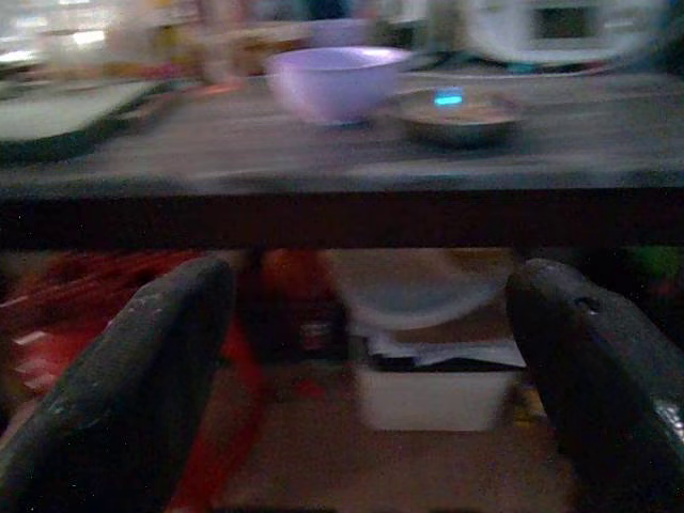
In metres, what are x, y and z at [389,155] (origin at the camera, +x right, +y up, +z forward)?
(0.038, 0.084, 0.359)

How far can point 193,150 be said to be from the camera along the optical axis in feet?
1.266

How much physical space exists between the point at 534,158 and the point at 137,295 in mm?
345

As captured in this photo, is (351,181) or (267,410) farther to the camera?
(267,410)

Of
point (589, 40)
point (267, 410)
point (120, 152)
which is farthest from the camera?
point (267, 410)

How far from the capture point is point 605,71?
2.071 feet

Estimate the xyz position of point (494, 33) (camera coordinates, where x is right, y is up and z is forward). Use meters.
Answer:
(0.224, 0.332, 0.638)

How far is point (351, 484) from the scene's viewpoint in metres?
0.829

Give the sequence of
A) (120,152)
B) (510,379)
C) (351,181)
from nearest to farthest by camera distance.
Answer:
(351,181) → (120,152) → (510,379)

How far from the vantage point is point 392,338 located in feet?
2.587

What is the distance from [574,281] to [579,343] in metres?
0.016

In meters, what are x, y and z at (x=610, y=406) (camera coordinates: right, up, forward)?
(0.040, -0.022, 0.064)

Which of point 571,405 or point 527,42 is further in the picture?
point 527,42

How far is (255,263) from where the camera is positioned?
95.0 centimetres

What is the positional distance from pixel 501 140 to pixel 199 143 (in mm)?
273

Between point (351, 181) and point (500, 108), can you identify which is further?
point (500, 108)

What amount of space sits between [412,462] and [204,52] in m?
0.803

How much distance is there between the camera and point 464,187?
332mm

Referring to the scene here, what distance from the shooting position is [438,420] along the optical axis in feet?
2.810

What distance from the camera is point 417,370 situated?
778 mm

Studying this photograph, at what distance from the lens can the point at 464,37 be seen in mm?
709

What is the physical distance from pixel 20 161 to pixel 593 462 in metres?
0.455

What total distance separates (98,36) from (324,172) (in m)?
0.470
